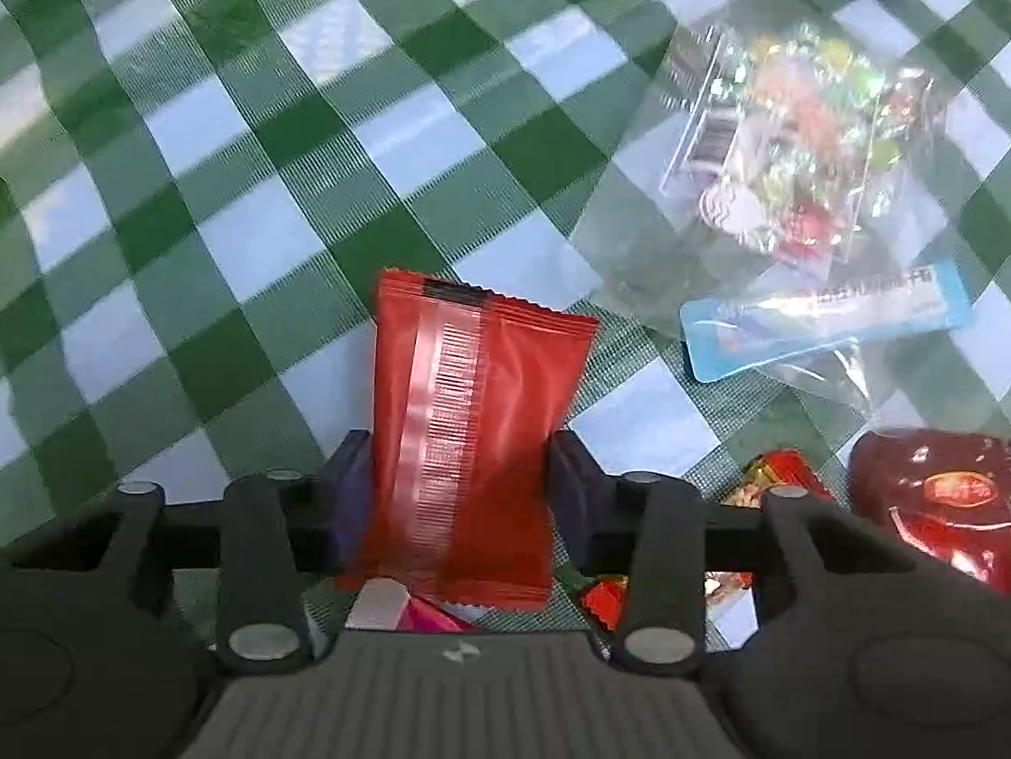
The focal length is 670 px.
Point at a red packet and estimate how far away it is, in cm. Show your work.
Position in the image: (476, 374)
Endpoints: (434, 598), (489, 292)
Span in pixels = √((489 − 434)² + (598 − 292)²) = 311 px
Actual span ≈ 7.6 cm
Depth = focal length × actual span / span in pixels = 670 × 7.6 / 311 = 16.4 cm
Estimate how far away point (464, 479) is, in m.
0.15
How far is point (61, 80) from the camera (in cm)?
21.3
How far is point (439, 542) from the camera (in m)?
0.15
